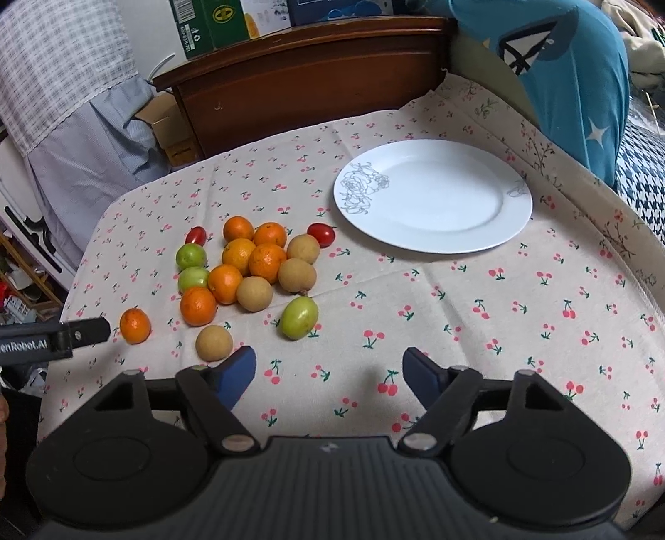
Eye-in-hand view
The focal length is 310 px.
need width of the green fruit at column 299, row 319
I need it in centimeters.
Something like 3.1 cm.
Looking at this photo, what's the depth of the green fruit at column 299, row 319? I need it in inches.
Around 8.3 in.
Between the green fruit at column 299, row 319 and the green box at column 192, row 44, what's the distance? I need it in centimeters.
~45.2 cm
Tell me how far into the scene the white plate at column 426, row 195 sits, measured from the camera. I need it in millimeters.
294 mm or so.
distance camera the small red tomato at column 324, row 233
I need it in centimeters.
Depth: 26.7 cm.
